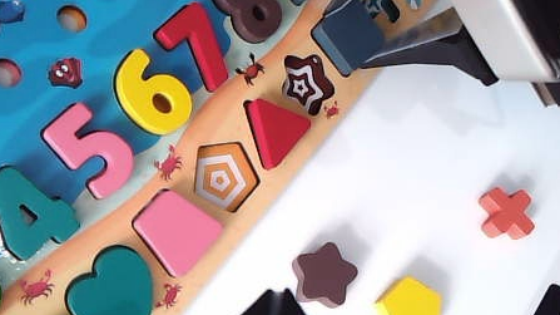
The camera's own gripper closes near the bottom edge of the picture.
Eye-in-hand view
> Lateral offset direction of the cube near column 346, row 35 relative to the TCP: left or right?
right
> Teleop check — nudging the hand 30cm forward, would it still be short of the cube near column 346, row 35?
no
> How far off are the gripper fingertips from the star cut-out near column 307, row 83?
20.9cm
